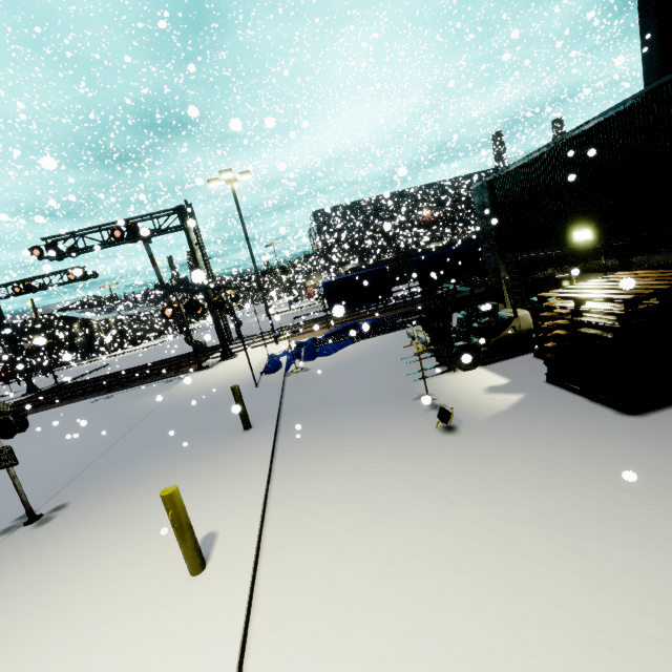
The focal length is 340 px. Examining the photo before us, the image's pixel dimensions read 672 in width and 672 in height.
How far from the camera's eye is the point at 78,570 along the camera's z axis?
4.86m

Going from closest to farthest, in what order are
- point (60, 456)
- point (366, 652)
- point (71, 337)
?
point (366, 652) → point (60, 456) → point (71, 337)

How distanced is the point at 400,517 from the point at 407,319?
1377cm

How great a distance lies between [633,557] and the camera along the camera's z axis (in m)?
3.26

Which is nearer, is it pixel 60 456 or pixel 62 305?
pixel 60 456

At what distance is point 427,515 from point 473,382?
14.8 ft

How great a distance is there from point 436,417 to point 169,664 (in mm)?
5471

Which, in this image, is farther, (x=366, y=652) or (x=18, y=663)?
(x=18, y=663)

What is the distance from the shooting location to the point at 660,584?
297cm

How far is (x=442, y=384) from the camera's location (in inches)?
337

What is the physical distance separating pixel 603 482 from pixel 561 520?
0.91 metres

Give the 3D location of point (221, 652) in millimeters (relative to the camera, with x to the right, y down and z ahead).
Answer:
(-1095, 3014, 3199)

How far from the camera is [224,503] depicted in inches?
219

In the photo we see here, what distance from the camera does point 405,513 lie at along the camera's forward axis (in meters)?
4.55

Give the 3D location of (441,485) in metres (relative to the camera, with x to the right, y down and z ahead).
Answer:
(1.54, 2.19, 4.92)

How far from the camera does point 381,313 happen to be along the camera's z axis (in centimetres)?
2200

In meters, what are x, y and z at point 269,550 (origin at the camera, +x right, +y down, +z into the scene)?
(-0.90, 2.89, 4.52)

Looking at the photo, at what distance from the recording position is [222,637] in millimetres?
3336

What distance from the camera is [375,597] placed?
11.5 ft

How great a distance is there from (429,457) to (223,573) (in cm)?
346

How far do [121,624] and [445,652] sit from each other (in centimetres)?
351

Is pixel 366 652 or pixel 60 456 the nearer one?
pixel 366 652

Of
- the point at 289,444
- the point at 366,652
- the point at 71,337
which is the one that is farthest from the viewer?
the point at 71,337
